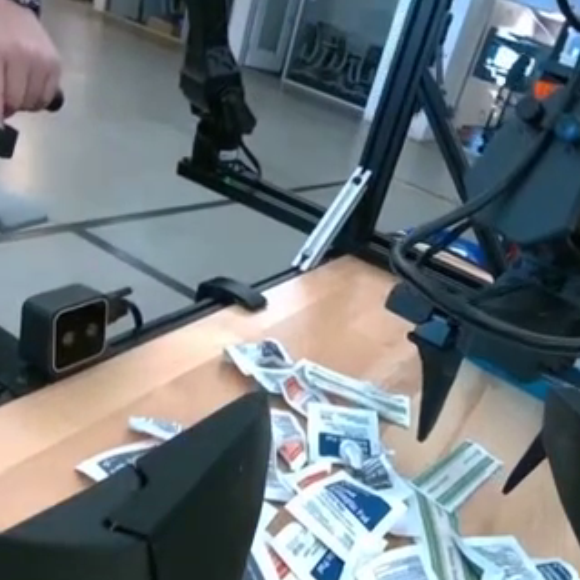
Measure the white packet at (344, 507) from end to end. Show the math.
Physical size: about 4.8 cm
Edges: (316, 483), (380, 537)
Apparent size = sqrt((380 - 316)^2 + (537 - 483)^2) = 84 px
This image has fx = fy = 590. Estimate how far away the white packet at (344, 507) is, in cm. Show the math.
Distance from the camera = focal length * physical size / apparent size = 590 * 4.8 / 84 = 33.7 cm
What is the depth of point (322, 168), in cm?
355.5
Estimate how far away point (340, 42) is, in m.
5.007
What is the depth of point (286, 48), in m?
5.141
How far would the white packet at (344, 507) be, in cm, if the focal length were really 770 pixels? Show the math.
Distance from the camera = focal length * physical size / apparent size = 770 * 4.8 / 84 = 44.0 cm
